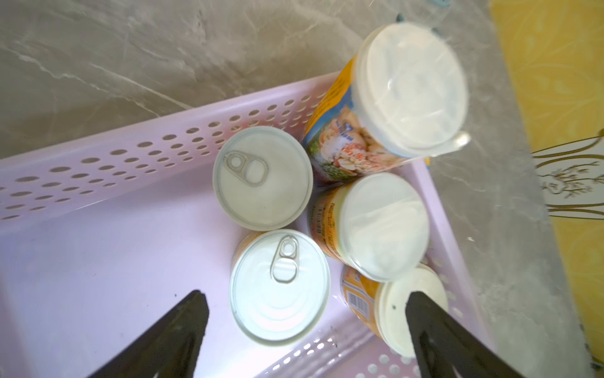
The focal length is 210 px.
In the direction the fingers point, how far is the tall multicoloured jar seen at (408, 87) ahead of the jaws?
Approximately 5.0 centimetres.
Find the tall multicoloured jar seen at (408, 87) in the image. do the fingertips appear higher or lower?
Lower.
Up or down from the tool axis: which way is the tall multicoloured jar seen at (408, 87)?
Up.
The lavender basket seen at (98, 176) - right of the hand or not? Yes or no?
No.
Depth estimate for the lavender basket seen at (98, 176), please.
Approximately 14.4 centimetres.
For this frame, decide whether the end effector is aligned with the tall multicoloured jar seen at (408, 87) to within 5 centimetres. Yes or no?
No.
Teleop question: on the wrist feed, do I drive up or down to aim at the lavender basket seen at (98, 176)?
Up.
